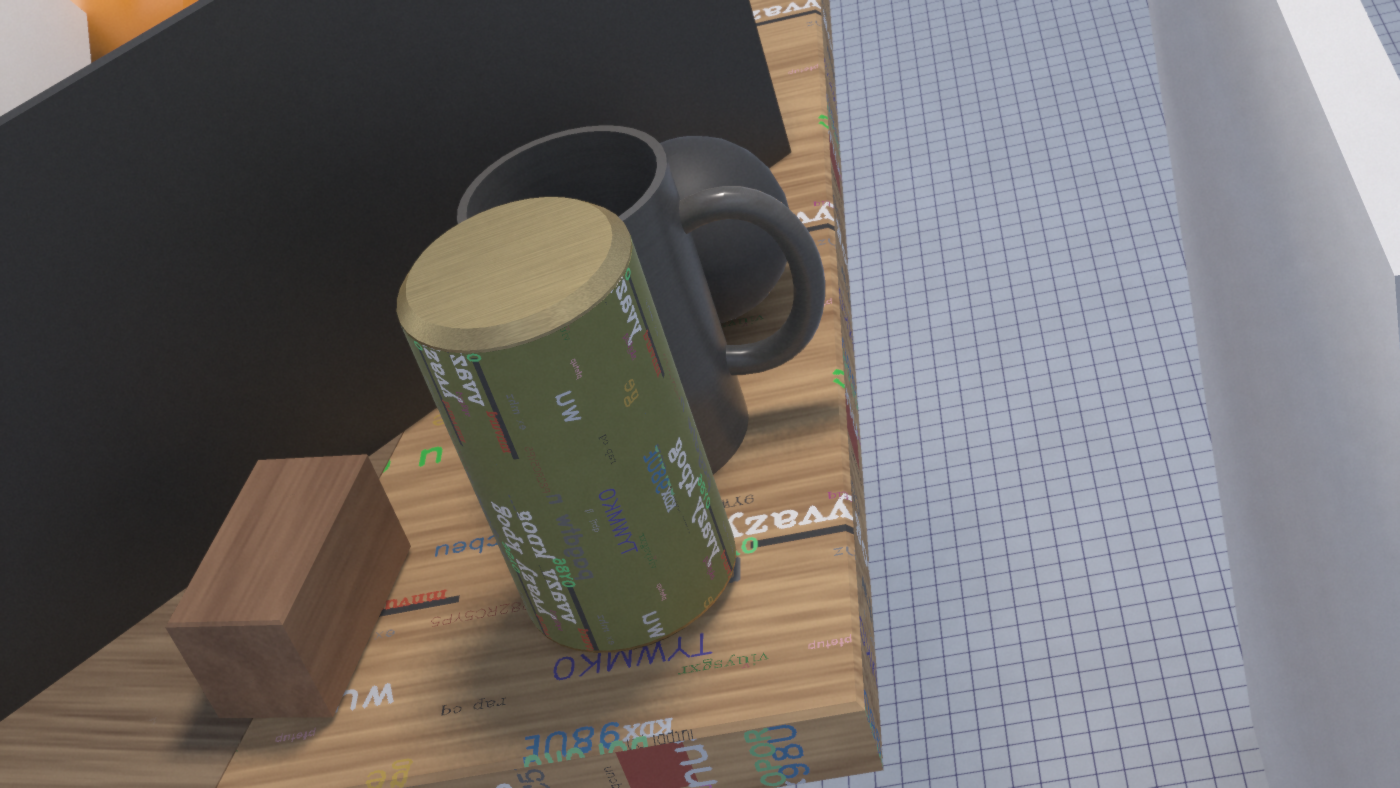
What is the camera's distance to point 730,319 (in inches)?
27.56

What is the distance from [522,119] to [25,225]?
176 mm

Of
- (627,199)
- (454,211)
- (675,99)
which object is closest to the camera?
(627,199)

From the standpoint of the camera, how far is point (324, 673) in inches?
23.88

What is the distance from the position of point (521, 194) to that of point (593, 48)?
0.09 metres

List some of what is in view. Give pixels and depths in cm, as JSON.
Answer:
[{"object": "can", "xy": [570, 421], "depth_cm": 54.4}]

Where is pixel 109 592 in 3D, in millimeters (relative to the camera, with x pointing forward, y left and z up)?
(660, 189, -64)

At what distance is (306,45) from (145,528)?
0.533 feet

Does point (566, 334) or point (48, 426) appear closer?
point (566, 334)

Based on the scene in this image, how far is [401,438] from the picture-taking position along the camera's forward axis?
0.71 metres

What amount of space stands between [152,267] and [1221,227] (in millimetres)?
447

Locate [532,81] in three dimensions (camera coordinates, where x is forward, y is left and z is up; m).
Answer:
(0.698, 0.057, 0.106)

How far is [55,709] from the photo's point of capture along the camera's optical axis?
0.65m

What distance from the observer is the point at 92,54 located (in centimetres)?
70.7

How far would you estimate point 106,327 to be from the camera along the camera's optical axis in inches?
24.68

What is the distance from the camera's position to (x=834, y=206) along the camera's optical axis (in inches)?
29.99

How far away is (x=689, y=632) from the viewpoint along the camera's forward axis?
23.65 inches

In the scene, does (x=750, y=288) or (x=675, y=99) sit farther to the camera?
(x=675, y=99)
